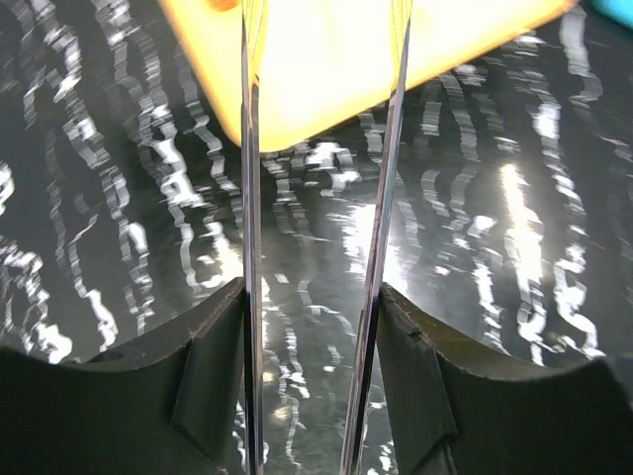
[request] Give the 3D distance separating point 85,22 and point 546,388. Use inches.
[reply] 15.9 inches.
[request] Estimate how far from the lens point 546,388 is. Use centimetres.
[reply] 4.3 centimetres.
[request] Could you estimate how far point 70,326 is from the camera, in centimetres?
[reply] 35.1 centimetres.
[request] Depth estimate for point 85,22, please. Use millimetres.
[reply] 318 millimetres.
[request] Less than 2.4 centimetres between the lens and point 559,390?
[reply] No.
